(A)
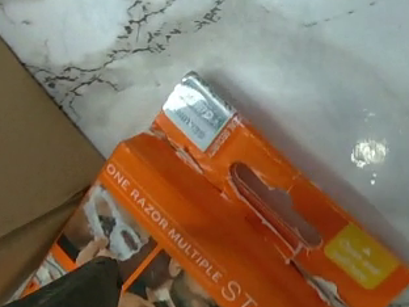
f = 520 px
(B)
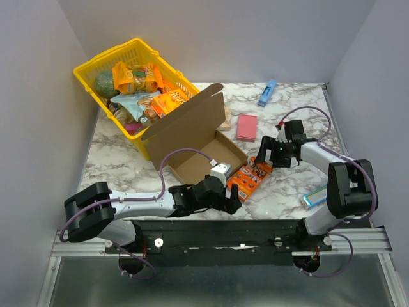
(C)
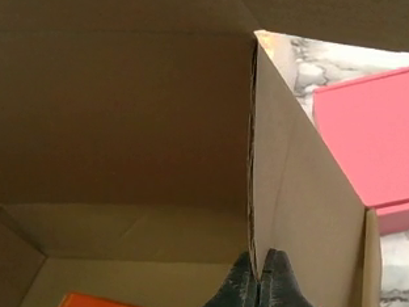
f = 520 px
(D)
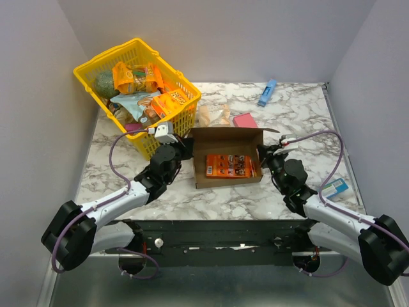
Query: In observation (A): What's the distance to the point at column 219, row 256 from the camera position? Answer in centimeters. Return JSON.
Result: {"answer_cm": 16.2}
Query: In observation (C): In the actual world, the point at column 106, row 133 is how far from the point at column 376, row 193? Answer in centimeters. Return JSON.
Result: {"answer_cm": 17.9}
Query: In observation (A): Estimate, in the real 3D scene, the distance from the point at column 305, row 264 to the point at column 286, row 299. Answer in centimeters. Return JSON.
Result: {"answer_cm": 1.3}
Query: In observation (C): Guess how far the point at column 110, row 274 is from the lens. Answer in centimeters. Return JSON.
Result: {"answer_cm": 36.5}
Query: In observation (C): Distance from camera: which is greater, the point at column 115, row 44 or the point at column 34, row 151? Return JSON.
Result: {"answer": "point at column 34, row 151"}
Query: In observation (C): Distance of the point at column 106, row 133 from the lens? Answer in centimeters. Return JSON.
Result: {"answer_cm": 21.6}
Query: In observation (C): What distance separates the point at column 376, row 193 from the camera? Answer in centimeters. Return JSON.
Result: {"answer_cm": 31.3}
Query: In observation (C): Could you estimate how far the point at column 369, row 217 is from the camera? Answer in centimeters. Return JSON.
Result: {"answer_cm": 26.9}
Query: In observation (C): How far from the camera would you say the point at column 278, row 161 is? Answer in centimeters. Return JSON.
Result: {"answer_cm": 14.7}
